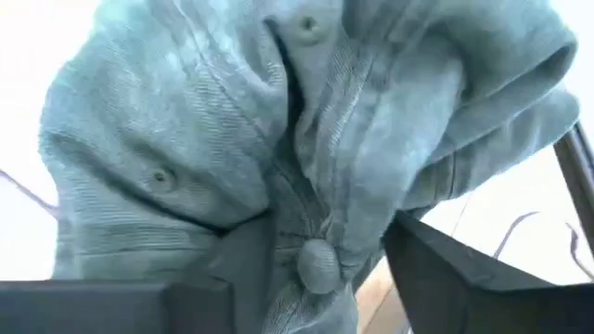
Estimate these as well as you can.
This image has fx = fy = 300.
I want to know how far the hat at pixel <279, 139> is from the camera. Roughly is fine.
85 millimetres.

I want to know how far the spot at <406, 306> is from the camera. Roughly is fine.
87 millimetres.

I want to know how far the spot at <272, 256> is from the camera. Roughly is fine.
91 millimetres.

